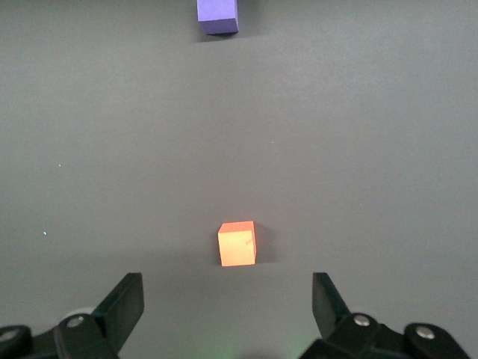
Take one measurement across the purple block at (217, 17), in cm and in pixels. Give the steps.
Real size ≈ 6.3 cm
Opposite edges: (198, 17), (237, 17)
Apparent size = 237 - 198 = 39 px
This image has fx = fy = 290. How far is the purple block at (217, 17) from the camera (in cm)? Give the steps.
Depth = focal length · real size / apparent size = 290 · 6.3 / 39 = 46.8 cm
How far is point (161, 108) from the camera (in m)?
0.551
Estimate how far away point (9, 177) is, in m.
0.599
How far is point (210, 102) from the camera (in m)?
0.541
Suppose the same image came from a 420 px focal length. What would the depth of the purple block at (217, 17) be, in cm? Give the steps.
Depth = focal length · real size / apparent size = 420 · 6.3 / 39 = 67.8 cm
